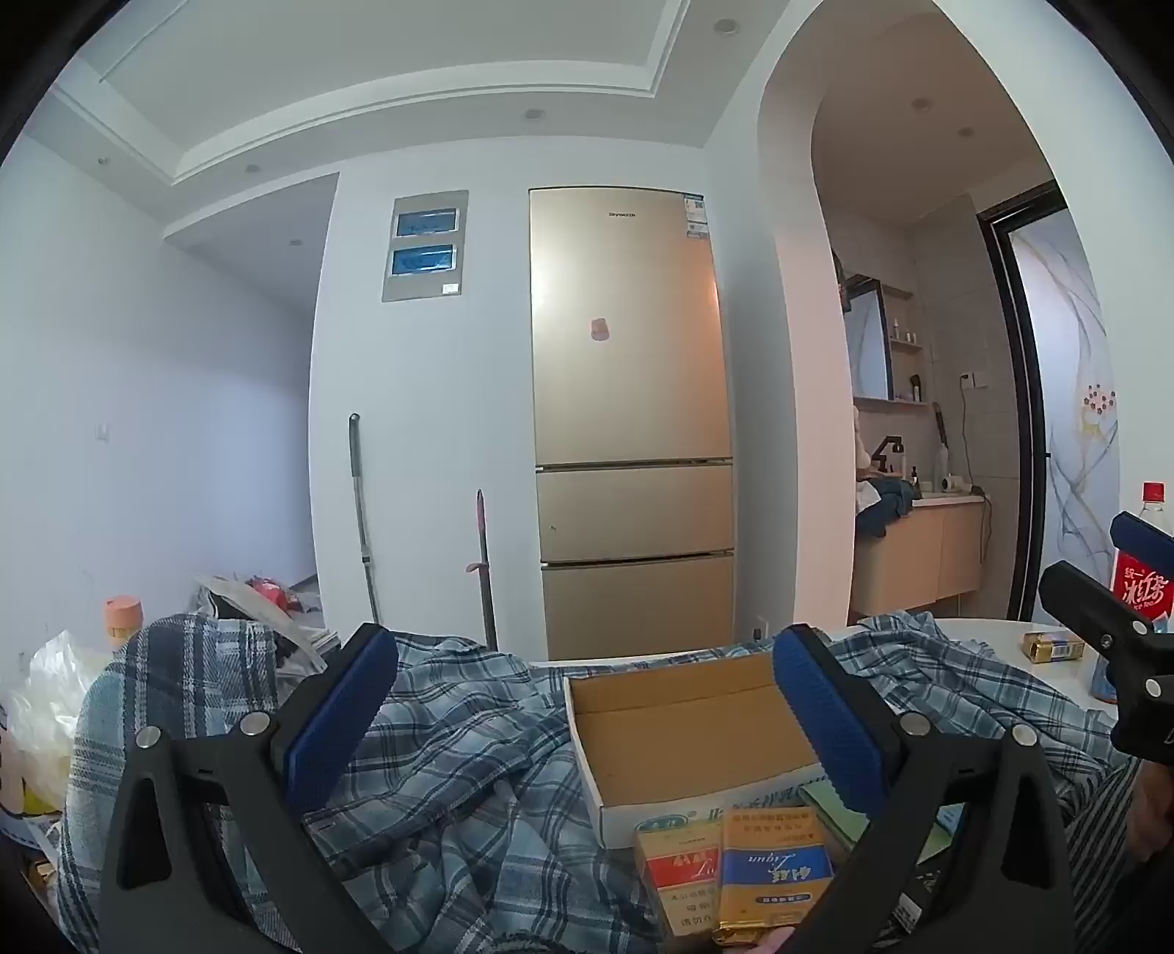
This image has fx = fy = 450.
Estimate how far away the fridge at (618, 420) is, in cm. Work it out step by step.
Real size ≈ 51.2 cm
Edge pixels: (535, 424), (728, 417)
Size in pixels = √((728 − 535)² + (424 − 417)²) = 193 px
Depth = focal length × real size / size in pixels = 450 × 51.2 / 193 = 119.4 cm
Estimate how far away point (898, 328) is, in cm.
168.8
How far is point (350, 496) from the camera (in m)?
1.574
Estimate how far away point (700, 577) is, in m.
1.168
